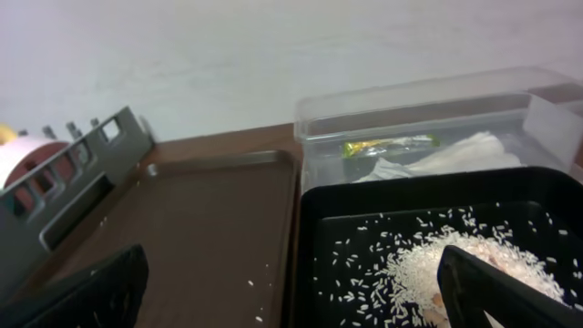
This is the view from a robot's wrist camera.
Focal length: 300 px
Is the tray @ x=205, y=210 left or right of the gripper, and by how much (inches)? Round it. Return JSON. Use signs: + is right.

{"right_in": -5}

Question for the scene: gripper goes 5.6 in ahead in its facing direction — is the tray @ x=205, y=210 still beyond it? Return JSON.

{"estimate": true}

